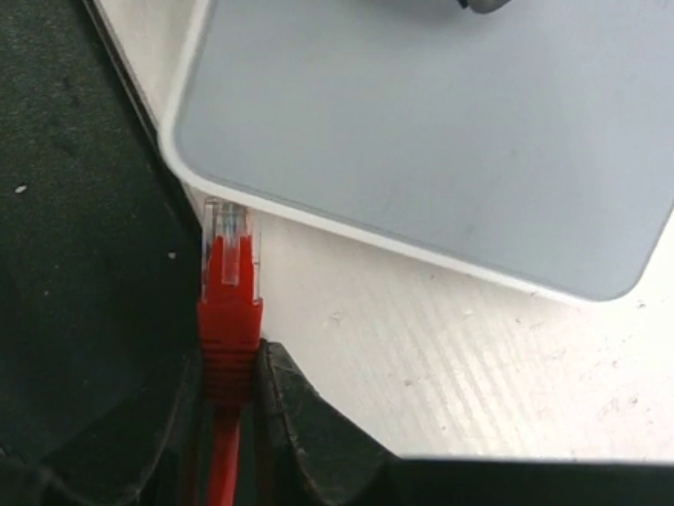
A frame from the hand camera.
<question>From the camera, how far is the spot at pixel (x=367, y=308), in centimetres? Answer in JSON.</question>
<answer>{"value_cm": 16}</answer>
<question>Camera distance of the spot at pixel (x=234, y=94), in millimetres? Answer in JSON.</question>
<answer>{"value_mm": 118}</answer>
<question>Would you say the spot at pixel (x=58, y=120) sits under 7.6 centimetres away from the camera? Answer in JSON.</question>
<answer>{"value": false}</answer>
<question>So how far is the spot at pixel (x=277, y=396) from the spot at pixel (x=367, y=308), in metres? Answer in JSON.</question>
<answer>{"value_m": 0.06}</answer>
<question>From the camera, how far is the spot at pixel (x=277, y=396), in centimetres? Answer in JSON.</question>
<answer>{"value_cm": 10}</answer>
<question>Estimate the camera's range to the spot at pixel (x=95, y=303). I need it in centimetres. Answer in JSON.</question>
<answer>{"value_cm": 14}</answer>
